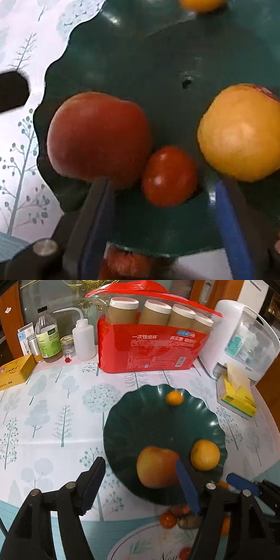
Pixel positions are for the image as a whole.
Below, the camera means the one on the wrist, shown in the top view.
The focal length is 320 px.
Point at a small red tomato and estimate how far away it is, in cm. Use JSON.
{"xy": [169, 175], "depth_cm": 18.0}
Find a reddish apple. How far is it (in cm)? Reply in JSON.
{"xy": [100, 136], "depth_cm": 17.3}
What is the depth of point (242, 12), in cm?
25.0
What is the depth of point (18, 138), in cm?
28.1
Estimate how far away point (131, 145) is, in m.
0.18
